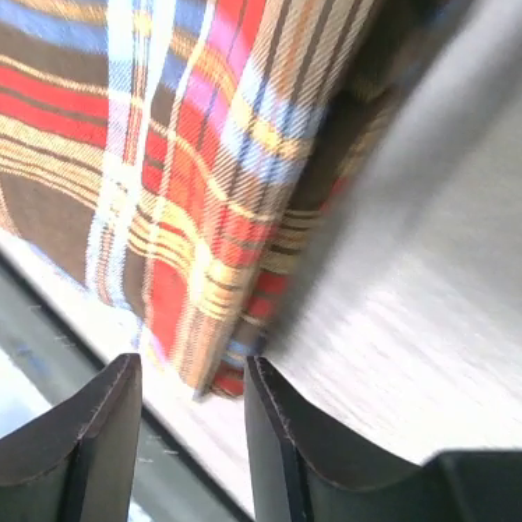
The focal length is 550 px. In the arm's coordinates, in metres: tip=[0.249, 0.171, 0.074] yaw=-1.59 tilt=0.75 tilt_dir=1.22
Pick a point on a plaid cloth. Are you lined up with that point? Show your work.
Plaid cloth: pixel (159, 122)
Going straight down, the gripper lands at: (277, 297)
Gap right in the image ≈ -0.032 m
Gap up in the image ≈ 0.052 m
Image right, in the arm's axes = (cos(yaw), sin(yaw)) = (cos(-1.59), sin(-1.59)) = (-0.019, -1.000)
Image up, in the arm's axes = (-sin(yaw), cos(yaw)) = (1.000, -0.019)
Move = gap right × image right + gap up × image up = -0.032 × (-0.019, -1.000) + 0.052 × (1.000, -0.019) = (0.053, 0.031) m
New position = tip + move = (0.249, 0.171) + (0.053, 0.031) = (0.302, 0.202) m
Distance to move = √(0.053² + 0.031²) = 0.061 m
Lined up (within 0.02 m)? 0.061 ≥ 0.02, so no
